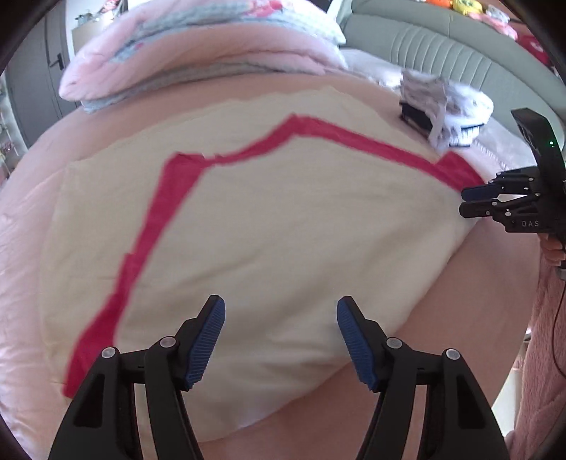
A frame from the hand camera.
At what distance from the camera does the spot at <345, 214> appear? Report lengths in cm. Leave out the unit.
18.2
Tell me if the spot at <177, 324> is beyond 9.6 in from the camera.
nope
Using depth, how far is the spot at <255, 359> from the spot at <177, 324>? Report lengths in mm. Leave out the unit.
56
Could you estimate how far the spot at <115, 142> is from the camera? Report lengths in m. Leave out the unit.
0.269
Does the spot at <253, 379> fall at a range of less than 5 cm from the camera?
nope
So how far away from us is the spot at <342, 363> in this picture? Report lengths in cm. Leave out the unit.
11.3
